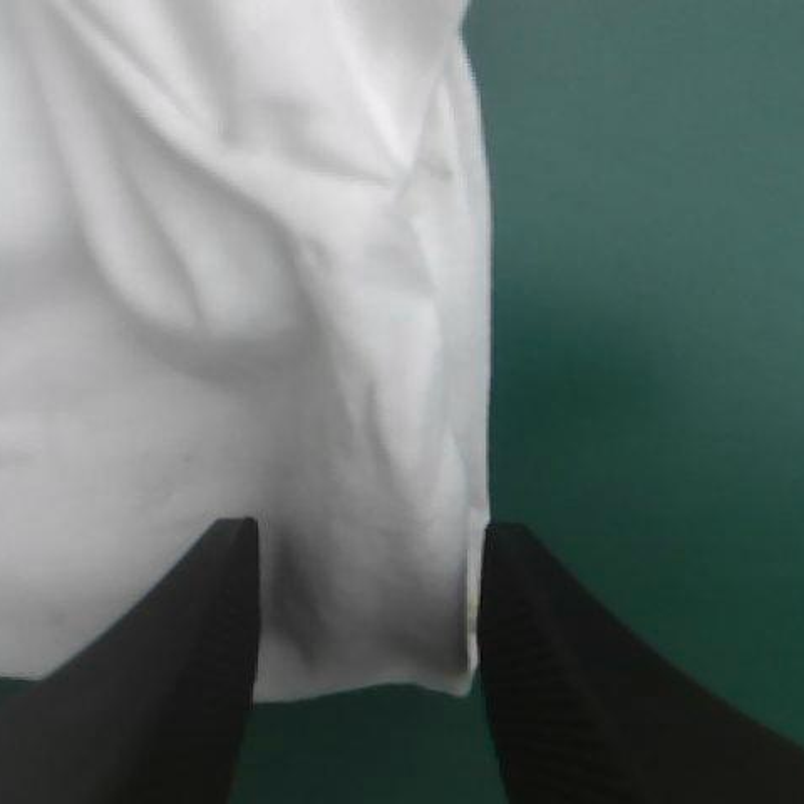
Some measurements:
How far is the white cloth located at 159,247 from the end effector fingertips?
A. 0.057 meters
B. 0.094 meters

A

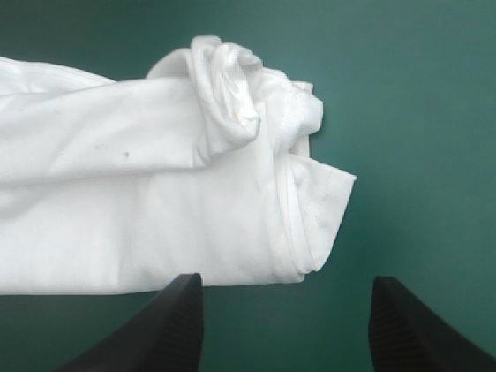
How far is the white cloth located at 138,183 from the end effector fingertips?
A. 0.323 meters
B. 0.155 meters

B

